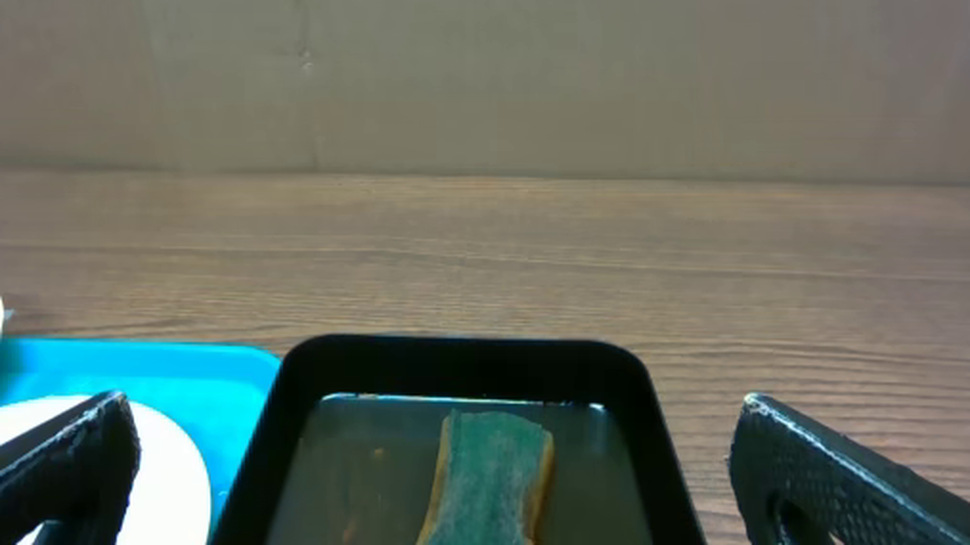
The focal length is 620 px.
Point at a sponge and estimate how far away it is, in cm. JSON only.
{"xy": [498, 448], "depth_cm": 28.5}
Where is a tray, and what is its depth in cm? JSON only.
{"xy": [199, 381], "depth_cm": 37.0}
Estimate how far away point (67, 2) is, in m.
0.59
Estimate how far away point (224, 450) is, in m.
0.32
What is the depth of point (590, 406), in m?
0.34
